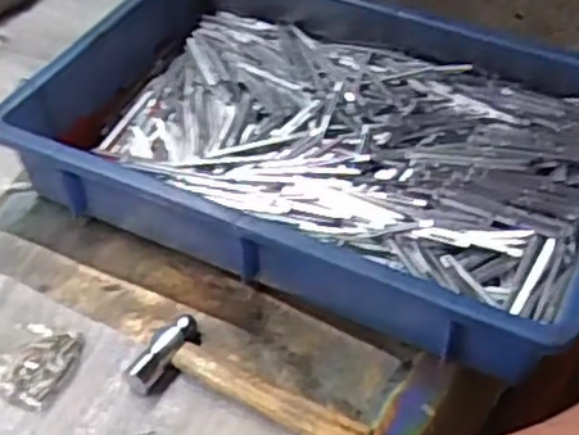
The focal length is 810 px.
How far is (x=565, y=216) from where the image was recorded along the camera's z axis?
0.555 m

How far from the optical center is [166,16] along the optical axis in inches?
28.34

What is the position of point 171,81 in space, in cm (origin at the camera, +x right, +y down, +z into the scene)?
(-10.2, -11.8, 71.1)

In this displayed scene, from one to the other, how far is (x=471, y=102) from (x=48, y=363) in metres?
0.365

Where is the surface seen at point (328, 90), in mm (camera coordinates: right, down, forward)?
(31, -102, 659)

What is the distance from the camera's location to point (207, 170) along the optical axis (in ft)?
2.047

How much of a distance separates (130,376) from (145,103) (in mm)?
271

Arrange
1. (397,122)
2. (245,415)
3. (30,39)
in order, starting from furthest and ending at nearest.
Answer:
1. (30,39)
2. (397,122)
3. (245,415)

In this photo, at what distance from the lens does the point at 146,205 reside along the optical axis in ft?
1.840

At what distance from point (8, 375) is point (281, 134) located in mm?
270

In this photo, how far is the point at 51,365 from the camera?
52.4 centimetres

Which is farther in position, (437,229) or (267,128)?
(267,128)

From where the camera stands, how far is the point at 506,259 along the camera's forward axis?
537mm

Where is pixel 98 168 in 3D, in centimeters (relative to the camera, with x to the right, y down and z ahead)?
(-12.8, -3.2, 54.7)

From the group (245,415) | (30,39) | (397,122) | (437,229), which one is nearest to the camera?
(245,415)

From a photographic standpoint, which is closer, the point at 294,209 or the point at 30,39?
the point at 294,209

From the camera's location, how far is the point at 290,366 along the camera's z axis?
53.2 cm

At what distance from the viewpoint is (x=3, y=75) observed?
72.8cm

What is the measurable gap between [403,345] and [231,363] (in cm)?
11.5

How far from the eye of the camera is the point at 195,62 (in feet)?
2.362

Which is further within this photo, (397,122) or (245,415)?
(397,122)

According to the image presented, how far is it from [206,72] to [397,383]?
0.330 metres

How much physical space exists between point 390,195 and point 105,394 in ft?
0.776
